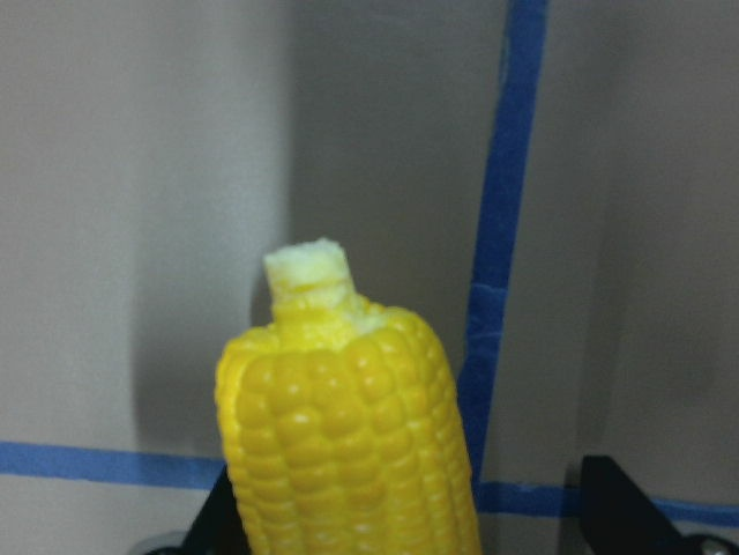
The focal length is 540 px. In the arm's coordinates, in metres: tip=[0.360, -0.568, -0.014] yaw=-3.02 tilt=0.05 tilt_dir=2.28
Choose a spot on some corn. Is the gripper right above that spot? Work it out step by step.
Corn: pixel (340, 422)
Spot straight below the gripper: (414, 471)
Offset right in the picture ~ -0.019 m
Offset up in the picture ~ 0.040 m
Picture right, in the arm's axes = (cos(yaw), sin(yaw)) = (cos(-3.02), sin(-3.02)) = (-0.993, -0.121)
Picture up, in the arm's axes = (-sin(yaw), cos(yaw)) = (0.121, -0.993)
Move = offset right * picture right + offset up * picture up = -0.019 * (-0.993, -0.121) + 0.040 * (0.121, -0.993) = (0.024, -0.037) m
Target = tip + move = (0.360, -0.568) + (0.024, -0.037) = (0.384, -0.605) m
Distance to move = sqrt(0.024**2 + (-0.037)**2) = 0.044 m
Lined up (within 0.02 m)? 0.044 >= 0.02, so no
